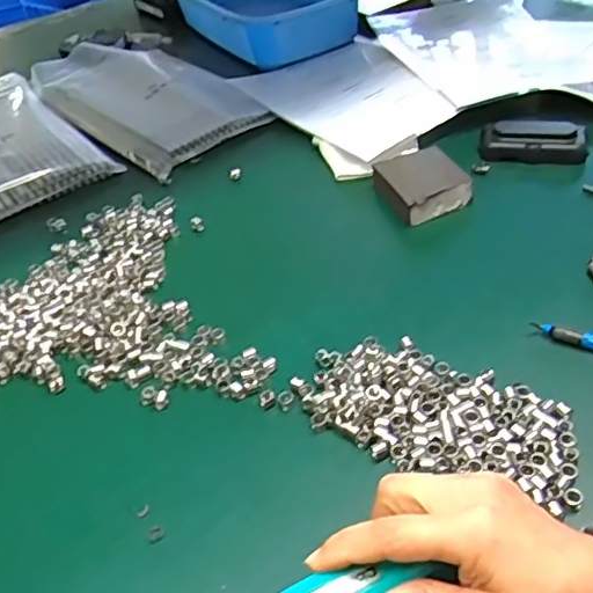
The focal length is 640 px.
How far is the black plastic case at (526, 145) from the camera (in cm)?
64.3
